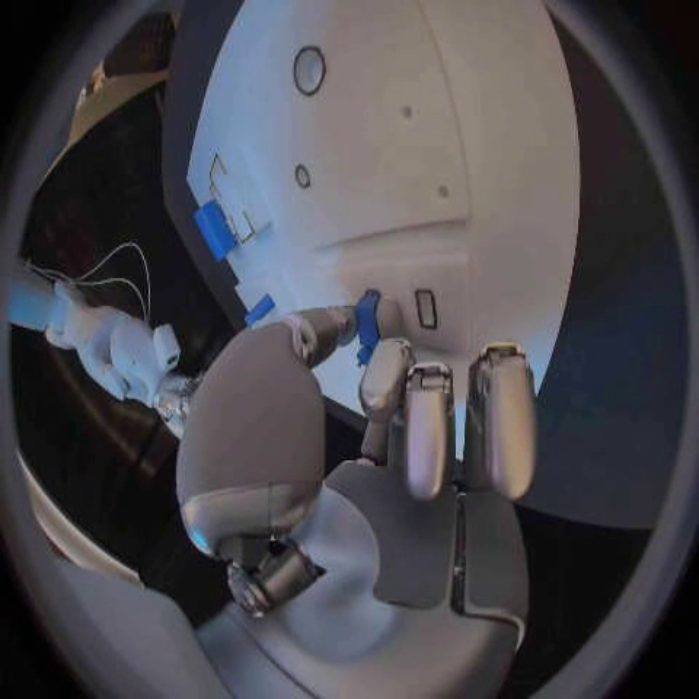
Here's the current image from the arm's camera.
what is distance of the small blue plastic peg located at (367, 322) to the camera
Answer:
About 125 millimetres.
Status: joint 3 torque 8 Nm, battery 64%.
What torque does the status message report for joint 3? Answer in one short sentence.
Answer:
The torque reported for joint 3 is 8 Nm.
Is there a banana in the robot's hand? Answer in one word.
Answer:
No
Looking at this photo, what's the depth of the surface at (453, 264)?
Answer:
About 89 millimetres.
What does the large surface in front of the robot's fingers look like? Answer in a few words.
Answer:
A pale panel with black-outlined shapes
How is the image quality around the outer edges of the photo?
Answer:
The outer edges are dark, with a blurry circular rim around the view.
which is deeper the surface at (360, 219) or the surface at (437, 182)
Answer:
The surface at (360, 219).
Estimate depth: the surface at (300, 208).
Answer:
About 123 millimetres.
